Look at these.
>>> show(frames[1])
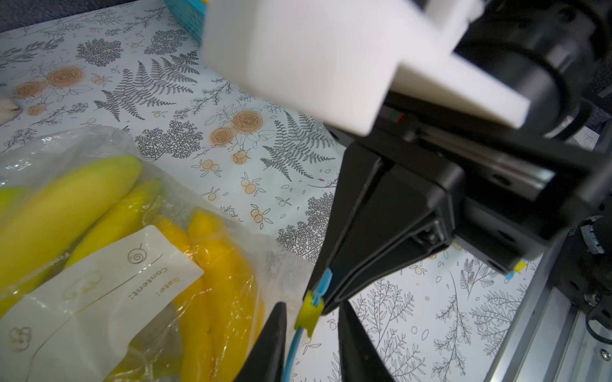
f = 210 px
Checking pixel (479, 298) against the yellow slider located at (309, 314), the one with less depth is the yellow slider located at (309, 314).
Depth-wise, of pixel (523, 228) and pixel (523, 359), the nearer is pixel (523, 228).
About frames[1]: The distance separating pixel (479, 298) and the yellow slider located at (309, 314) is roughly 24.3 cm.
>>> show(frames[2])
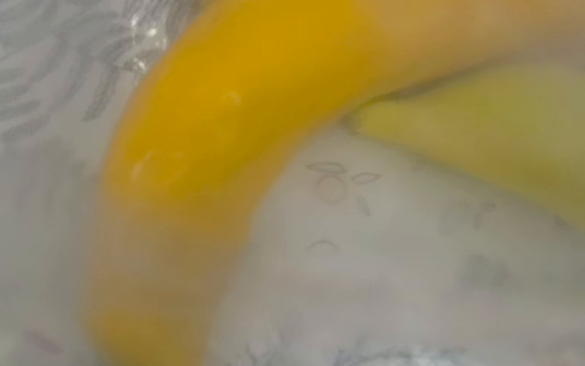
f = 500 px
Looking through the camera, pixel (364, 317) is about 12.2 cm away.
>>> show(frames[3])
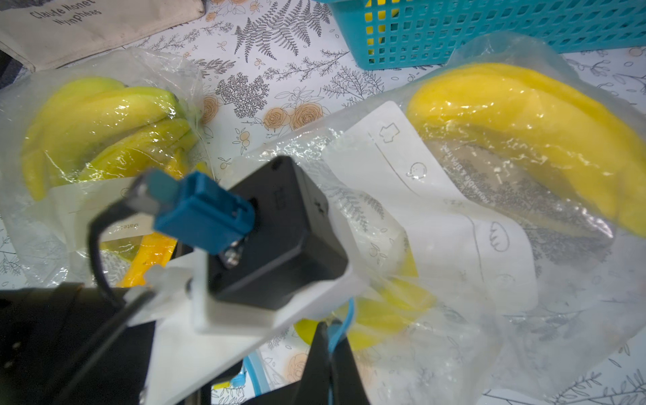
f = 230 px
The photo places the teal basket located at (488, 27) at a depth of 20.6 cm.
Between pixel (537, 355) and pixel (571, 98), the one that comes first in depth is pixel (571, 98).
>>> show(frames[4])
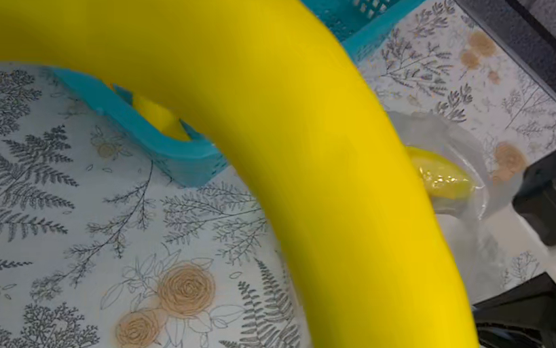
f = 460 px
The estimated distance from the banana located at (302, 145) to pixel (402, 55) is 50.9 cm.
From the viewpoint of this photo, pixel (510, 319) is 24.6 cm away.
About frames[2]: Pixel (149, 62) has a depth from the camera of 11.7 cm.
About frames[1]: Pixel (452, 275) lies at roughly 24.3 cm from the camera.
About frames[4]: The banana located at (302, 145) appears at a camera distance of 6.5 cm.
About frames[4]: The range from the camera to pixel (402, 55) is 53.6 cm.
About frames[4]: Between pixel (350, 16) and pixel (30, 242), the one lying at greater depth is pixel (350, 16).
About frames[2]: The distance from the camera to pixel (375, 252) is 12.7 cm.
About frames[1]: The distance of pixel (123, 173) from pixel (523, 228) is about 27.0 cm.
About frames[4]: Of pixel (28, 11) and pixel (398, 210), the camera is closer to pixel (398, 210).
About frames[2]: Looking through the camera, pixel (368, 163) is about 13.2 cm away.
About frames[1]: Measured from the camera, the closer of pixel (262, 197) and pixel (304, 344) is pixel (304, 344).
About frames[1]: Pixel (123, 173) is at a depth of 19.3 cm.
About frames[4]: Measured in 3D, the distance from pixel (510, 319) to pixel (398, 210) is 23.3 cm.
